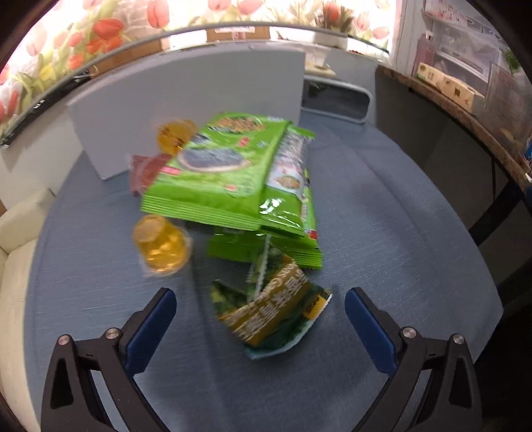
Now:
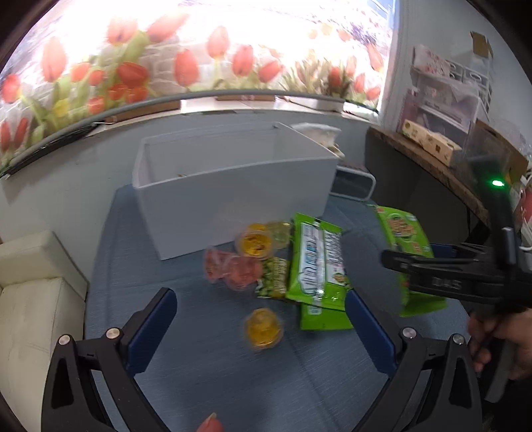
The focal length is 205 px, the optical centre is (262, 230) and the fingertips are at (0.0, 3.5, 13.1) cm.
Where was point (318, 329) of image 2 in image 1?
[240, 261]
